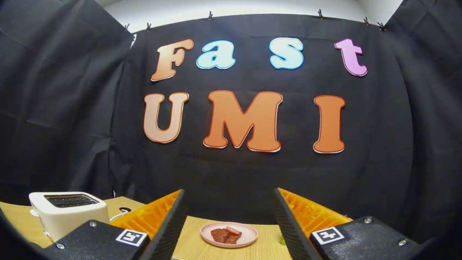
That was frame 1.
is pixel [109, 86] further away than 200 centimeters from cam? No.
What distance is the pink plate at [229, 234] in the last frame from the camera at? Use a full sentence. The camera sees the pink plate at [229, 234] in the last frame at a depth of 53.0 centimeters.
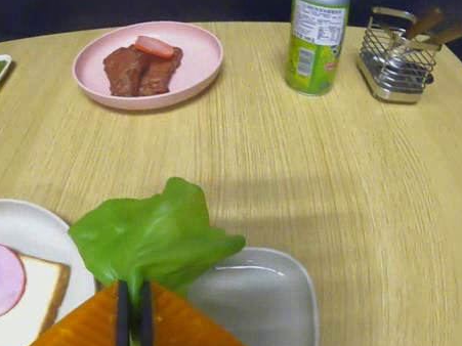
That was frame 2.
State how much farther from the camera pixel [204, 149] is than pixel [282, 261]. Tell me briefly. Depth-wise, pixel [204, 149] exceeds pixel [282, 261] by 9.4 centimeters.
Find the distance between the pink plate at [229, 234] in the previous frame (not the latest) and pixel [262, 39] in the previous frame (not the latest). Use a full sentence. The vector from the pink plate at [229, 234] in the previous frame (not the latest) to pixel [262, 39] in the previous frame (not the latest) has a length of 114.4 centimeters.
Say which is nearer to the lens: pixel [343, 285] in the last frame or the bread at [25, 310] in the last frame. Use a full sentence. Of the two, pixel [343, 285] in the last frame and the bread at [25, 310] in the last frame, the one nearest the camera is the bread at [25, 310] in the last frame.
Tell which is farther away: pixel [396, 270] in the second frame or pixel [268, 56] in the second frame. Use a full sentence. Out of pixel [396, 270] in the second frame and pixel [268, 56] in the second frame, the one further from the camera is pixel [268, 56] in the second frame.
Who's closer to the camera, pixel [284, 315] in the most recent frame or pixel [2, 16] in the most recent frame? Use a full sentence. Comparing pixel [284, 315] in the most recent frame and pixel [2, 16] in the most recent frame, the smaller distance from the camera belongs to pixel [284, 315] in the most recent frame.
